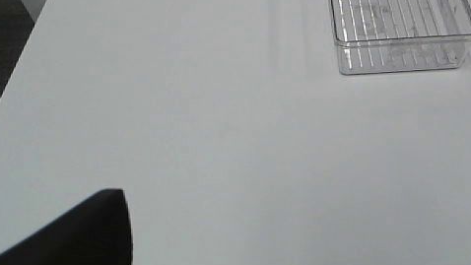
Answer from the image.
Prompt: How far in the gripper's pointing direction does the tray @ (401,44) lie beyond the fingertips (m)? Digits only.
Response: 0.338

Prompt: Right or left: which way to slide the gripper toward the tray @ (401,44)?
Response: right

